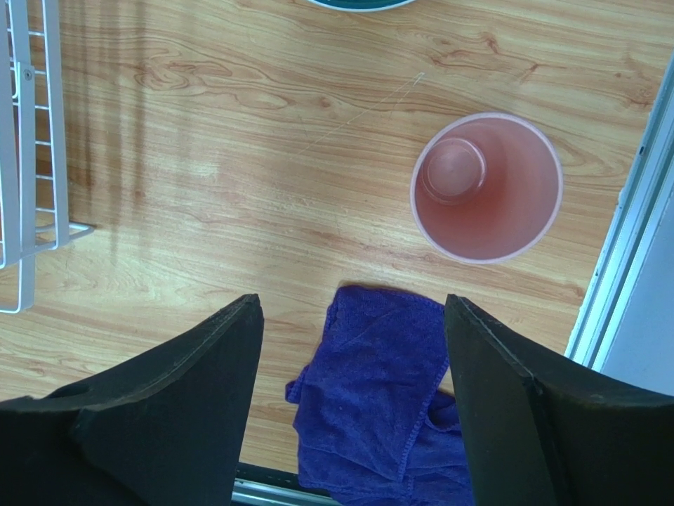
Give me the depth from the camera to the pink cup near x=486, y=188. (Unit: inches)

About 14.6 inches

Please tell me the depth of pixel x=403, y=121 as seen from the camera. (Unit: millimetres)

About 375 millimetres

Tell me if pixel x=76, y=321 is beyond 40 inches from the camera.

Nope

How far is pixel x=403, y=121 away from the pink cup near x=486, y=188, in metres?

About 0.089 metres

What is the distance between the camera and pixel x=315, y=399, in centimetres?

About 43.0 centimetres

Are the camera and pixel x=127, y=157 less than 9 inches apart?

Nope

